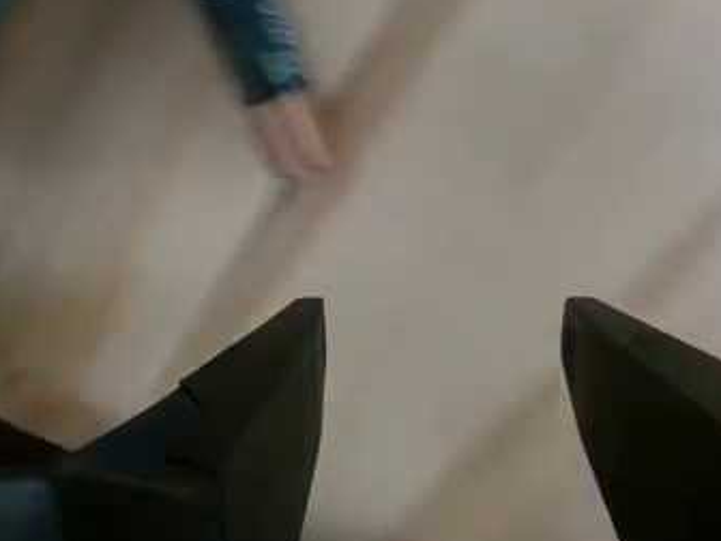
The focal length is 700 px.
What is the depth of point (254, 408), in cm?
6.9
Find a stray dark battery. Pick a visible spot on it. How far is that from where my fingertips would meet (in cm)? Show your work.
Where the fingertips would meet: pixel (442, 332), depth ≈ 11.0 cm
Stray dark battery: pixel (247, 22), depth ≈ 13.2 cm
Forward = object depth - fingertip depth = 13.2 - 11.0 = 2.2 cm
Right of the fingertips ≈ -3.5 cm
Down from the fingertips ≈ -5.5 cm
Total distance = sqrt(forward^2 + right^2 + down^2) = sqrt(2.2^2 + (-3.5)^2 + (-5.5)^2) = 6.9 cm
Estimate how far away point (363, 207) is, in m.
0.153
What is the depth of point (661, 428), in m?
0.073
